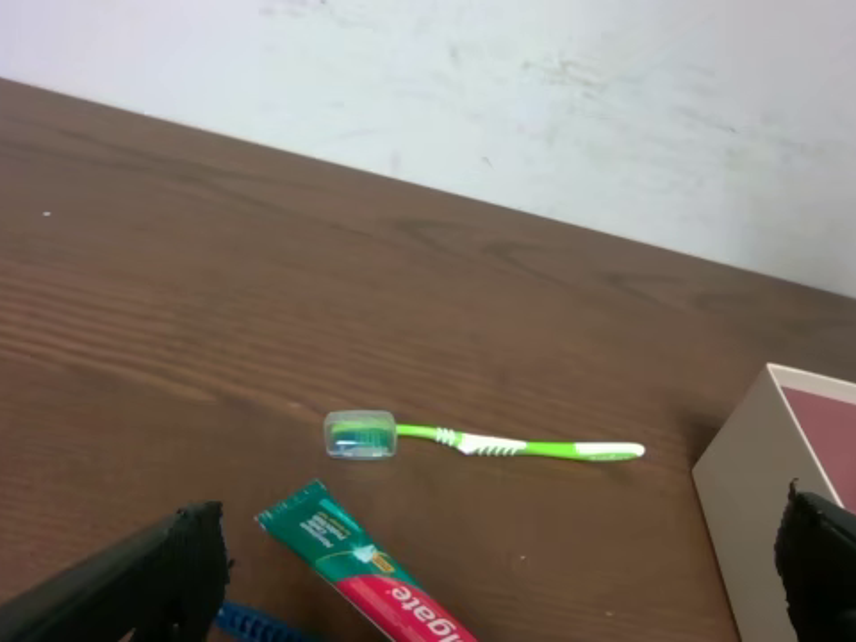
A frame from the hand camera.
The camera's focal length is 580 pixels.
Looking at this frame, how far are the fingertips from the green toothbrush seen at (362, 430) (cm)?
Around 22.4 cm.
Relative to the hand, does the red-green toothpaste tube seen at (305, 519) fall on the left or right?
Left.
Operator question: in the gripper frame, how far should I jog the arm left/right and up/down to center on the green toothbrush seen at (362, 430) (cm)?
6.8 cm to the left; 11.4 cm down.
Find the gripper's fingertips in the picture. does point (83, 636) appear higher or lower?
Lower.
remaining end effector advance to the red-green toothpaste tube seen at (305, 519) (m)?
Around 0.122 m.
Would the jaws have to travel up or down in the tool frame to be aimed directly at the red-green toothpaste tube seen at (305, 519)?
Down.
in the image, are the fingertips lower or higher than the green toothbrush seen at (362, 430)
Lower.
